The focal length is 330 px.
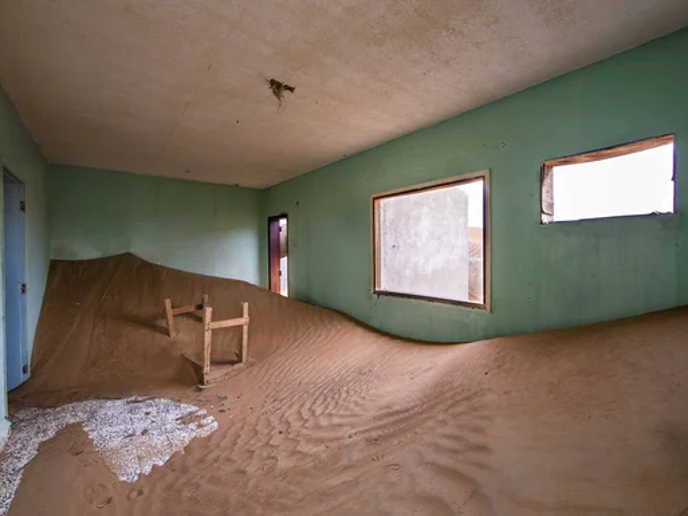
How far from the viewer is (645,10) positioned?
234 cm

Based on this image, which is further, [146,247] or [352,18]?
[146,247]

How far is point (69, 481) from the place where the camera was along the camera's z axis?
2300 mm

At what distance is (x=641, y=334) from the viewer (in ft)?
8.07

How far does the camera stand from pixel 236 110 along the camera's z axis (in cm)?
401

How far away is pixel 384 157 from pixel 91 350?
513 cm

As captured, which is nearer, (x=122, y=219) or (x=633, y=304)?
(x=633, y=304)

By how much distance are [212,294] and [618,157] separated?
634 cm

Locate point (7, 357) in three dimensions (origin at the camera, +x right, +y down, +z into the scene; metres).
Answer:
(-3.99, 1.18, 3.99)

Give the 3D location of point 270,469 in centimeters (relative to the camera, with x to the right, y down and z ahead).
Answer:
(-53, 154, 243)

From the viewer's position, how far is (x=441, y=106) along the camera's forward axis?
3951 mm

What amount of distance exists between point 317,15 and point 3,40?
8.03ft

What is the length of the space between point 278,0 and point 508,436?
3128mm

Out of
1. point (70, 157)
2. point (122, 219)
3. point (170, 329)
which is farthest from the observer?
point (122, 219)

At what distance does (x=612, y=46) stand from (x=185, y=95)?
13.2ft

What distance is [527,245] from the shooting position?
3555mm

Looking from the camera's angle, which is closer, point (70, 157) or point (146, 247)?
point (70, 157)

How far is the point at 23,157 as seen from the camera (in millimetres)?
4277

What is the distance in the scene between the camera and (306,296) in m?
7.35

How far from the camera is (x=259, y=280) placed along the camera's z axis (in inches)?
365

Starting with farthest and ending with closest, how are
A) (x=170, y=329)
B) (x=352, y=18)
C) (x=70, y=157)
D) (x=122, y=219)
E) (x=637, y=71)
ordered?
1. (x=122, y=219)
2. (x=70, y=157)
3. (x=170, y=329)
4. (x=637, y=71)
5. (x=352, y=18)

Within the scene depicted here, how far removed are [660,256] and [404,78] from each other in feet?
8.89

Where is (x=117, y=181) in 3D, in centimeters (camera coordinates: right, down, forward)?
(-492, -166, 730)
